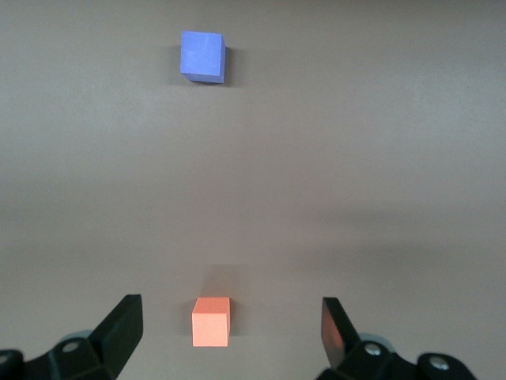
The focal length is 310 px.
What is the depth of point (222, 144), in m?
0.536
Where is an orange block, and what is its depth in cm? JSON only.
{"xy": [211, 310], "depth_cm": 53.9}
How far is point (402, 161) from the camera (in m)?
0.544
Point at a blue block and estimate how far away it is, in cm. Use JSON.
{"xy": [202, 49], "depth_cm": 45.7}
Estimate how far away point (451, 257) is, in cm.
57.3
